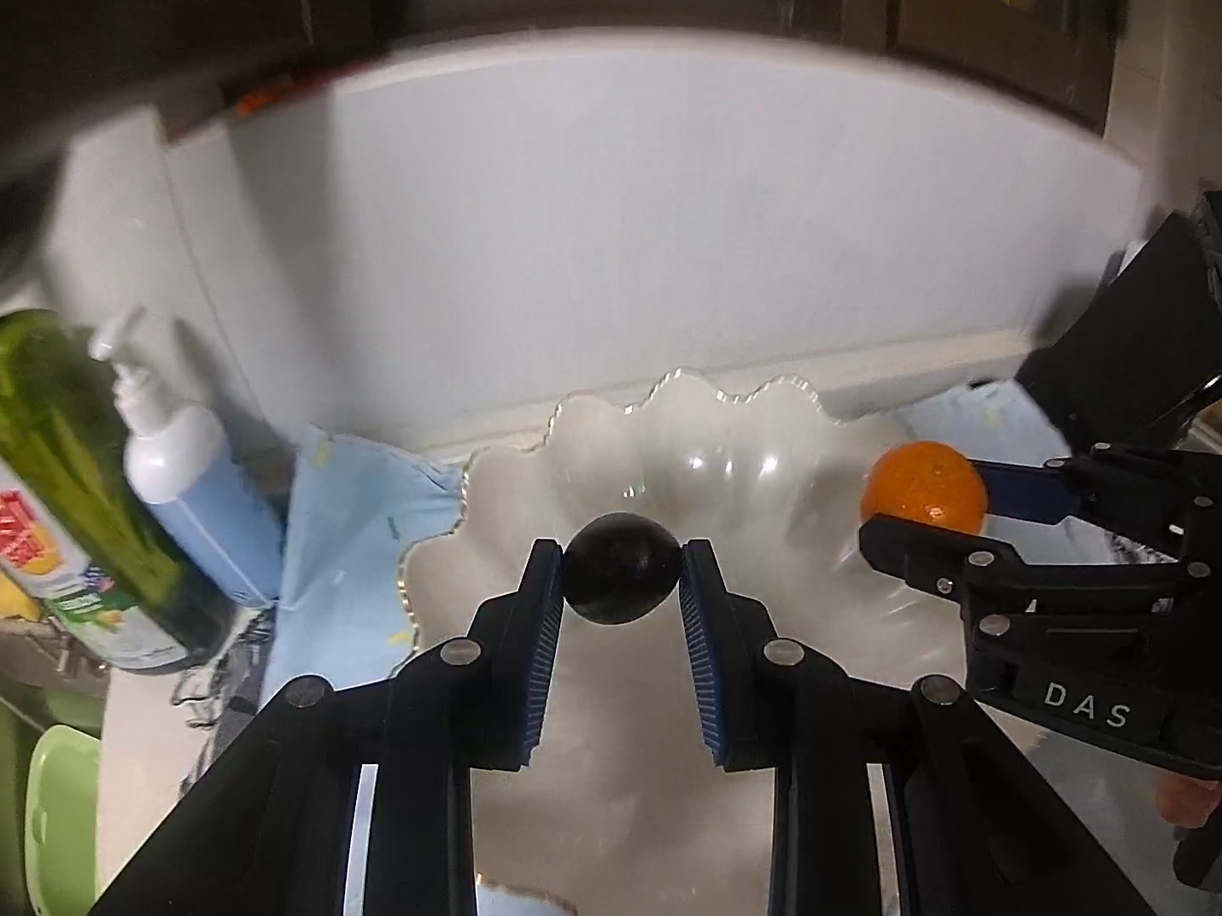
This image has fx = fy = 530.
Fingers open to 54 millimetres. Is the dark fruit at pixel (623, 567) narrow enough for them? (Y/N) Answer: Y
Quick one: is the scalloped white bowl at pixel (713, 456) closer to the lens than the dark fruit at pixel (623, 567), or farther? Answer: farther
